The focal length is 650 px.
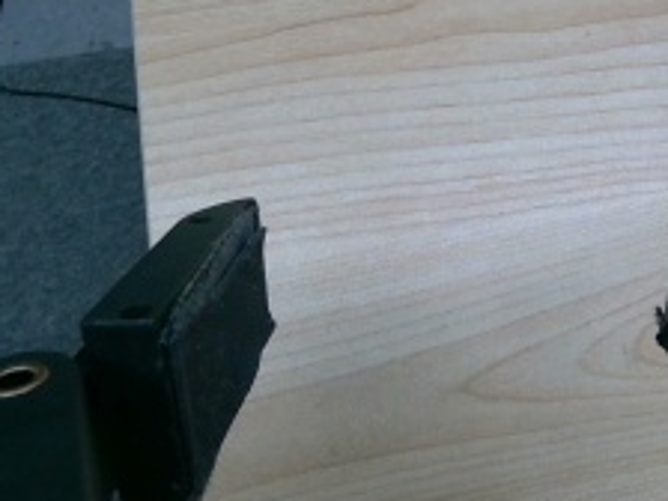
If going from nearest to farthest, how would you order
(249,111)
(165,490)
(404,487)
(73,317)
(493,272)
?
1. (165,490)
2. (404,487)
3. (493,272)
4. (249,111)
5. (73,317)

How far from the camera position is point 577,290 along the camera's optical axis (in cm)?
16.7

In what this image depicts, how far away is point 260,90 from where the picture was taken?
0.662ft

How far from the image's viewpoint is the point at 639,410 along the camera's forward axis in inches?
5.95

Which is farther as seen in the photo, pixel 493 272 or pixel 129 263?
pixel 129 263

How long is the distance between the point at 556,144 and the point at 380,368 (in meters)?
0.09

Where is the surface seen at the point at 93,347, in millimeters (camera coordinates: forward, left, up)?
(77, 26, -11)

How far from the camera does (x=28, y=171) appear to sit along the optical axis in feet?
3.27

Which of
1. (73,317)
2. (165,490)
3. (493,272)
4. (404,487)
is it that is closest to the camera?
(165,490)

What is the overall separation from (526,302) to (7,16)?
3.936 feet

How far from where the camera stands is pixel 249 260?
0.10 metres

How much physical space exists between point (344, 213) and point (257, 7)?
8.3cm

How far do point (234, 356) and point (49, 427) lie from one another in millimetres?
31

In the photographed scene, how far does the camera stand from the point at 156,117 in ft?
0.65

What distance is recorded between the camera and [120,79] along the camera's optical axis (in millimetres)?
1067

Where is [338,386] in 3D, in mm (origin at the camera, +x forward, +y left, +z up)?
(159, -2, -33)

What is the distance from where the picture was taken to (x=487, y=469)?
14.8cm

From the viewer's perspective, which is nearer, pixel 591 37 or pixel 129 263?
pixel 591 37

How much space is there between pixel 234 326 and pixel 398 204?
0.10 m

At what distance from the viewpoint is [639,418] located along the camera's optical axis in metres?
0.15

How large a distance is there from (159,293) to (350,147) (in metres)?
0.12

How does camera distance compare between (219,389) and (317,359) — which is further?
(317,359)

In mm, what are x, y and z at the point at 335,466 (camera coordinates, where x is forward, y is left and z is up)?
(151, -1, -50)
